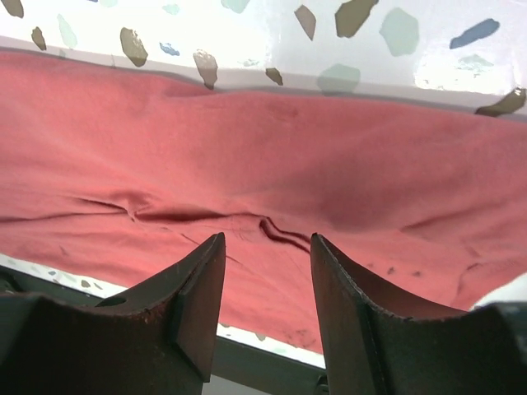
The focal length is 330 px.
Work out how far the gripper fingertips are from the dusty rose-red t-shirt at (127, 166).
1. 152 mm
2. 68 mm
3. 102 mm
3
